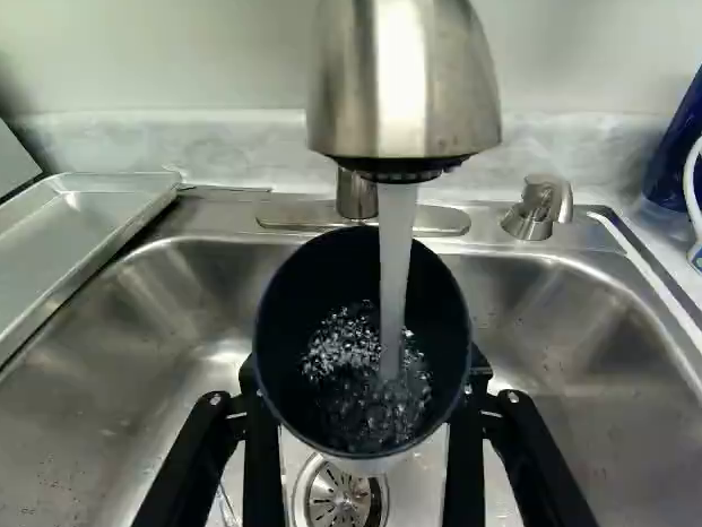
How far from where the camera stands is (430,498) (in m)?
0.297

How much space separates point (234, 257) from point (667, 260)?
0.471 metres

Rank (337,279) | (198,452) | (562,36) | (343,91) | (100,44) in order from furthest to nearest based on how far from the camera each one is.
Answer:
(100,44)
(562,36)
(337,279)
(198,452)
(343,91)

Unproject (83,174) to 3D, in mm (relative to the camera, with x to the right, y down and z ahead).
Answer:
(-406, -134, 420)

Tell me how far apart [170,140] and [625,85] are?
571 millimetres

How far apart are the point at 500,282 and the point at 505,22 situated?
0.272 m

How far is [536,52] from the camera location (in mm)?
287

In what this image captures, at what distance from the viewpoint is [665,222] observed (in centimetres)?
28.6

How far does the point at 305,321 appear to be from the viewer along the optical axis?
150 millimetres

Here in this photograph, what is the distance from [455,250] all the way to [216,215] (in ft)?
0.984

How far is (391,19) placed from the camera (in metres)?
0.058

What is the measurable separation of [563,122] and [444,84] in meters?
0.355

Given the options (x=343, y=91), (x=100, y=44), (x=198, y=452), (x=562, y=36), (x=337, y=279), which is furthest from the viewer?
(x=100, y=44)

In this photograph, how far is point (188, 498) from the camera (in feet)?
0.283

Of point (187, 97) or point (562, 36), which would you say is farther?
point (187, 97)

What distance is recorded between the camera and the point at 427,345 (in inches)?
5.52

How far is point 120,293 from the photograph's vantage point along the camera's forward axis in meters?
0.302

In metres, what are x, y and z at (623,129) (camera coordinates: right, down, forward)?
(0.313, -0.154, 0.295)

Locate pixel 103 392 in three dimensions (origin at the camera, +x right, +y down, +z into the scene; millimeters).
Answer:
(-273, 143, 297)

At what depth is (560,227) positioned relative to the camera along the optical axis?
0.301 m

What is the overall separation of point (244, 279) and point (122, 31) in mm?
329

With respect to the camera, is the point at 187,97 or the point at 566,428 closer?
the point at 566,428

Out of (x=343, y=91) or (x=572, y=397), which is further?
(x=572, y=397)
